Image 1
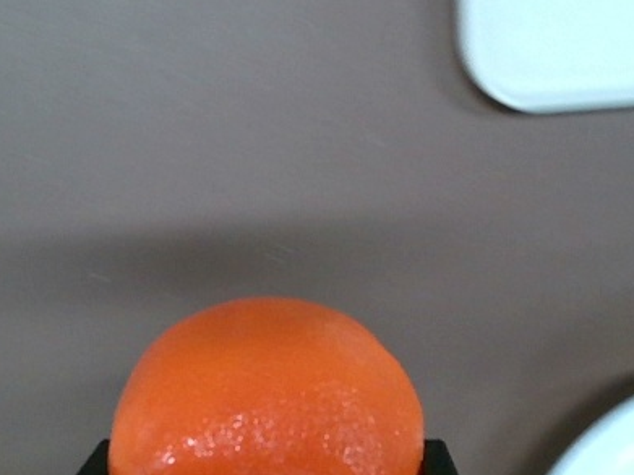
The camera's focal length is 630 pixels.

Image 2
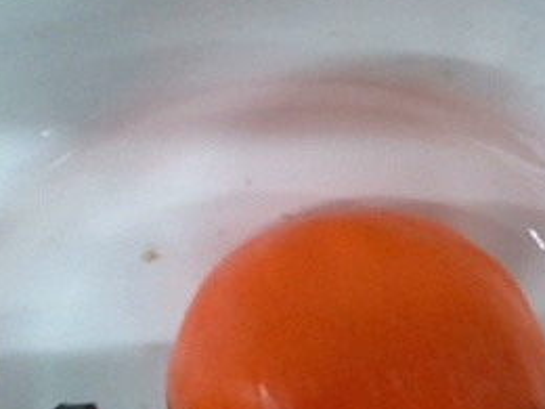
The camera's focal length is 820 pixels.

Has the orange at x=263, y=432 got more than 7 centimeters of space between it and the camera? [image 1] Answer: Yep
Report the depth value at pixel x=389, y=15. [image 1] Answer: 27.9 centimeters
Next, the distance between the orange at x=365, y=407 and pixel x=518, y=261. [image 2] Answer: 6.4 centimeters
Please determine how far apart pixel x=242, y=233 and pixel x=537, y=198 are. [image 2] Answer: 6.3 centimeters
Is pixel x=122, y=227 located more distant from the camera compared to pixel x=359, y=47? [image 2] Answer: Yep
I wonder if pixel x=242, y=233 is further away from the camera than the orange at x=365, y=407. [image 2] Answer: Yep
